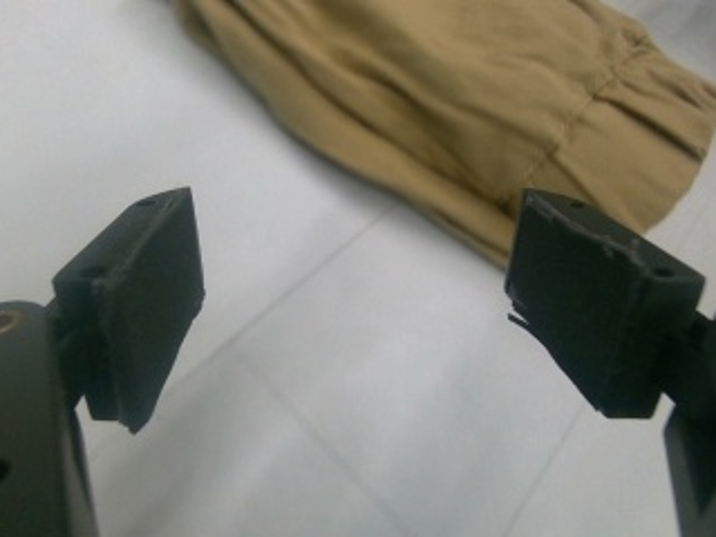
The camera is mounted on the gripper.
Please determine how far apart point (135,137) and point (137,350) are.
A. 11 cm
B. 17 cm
A
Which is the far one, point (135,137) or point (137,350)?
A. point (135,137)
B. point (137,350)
A
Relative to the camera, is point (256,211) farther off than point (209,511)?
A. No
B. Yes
B
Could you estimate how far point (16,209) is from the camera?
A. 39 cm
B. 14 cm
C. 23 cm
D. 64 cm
B
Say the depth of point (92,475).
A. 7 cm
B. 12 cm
B
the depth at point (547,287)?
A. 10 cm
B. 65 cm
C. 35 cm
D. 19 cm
A
